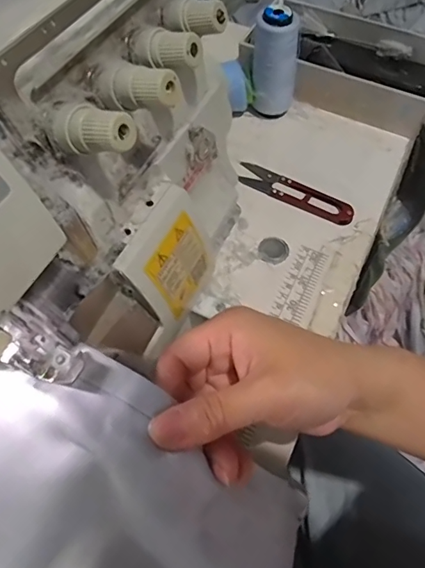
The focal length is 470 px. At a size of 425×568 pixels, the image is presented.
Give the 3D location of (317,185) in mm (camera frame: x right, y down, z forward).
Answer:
(101, -94, 428)

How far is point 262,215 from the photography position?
418 mm

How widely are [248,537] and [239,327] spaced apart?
0.370ft

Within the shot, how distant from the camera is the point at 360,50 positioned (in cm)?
49.3

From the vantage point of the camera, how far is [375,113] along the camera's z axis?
0.455 m

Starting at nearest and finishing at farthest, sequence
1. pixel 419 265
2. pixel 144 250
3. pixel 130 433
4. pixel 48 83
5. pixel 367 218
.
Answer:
pixel 48 83 → pixel 130 433 → pixel 144 250 → pixel 367 218 → pixel 419 265

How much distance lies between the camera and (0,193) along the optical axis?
6.91 inches

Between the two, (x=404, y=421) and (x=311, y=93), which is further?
(x=311, y=93)

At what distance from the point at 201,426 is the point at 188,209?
13.9cm

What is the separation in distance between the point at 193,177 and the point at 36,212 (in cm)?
17.0

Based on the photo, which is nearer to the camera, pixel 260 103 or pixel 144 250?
pixel 144 250

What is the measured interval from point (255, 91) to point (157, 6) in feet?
0.722

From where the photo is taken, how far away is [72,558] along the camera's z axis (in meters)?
0.220

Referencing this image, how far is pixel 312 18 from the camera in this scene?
495mm

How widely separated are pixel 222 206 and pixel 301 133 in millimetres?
146

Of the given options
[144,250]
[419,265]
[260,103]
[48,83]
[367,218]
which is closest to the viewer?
[48,83]

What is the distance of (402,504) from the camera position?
1.673ft

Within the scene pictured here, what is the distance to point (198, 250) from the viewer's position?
328 millimetres

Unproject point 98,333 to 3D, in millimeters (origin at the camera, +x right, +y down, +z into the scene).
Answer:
(-64, 26, 282)

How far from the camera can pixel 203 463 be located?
242mm

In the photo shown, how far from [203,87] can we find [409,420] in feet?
0.834

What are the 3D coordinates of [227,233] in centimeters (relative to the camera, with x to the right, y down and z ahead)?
(1.4, -4.7, 41.8)

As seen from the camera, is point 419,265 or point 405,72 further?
point 419,265
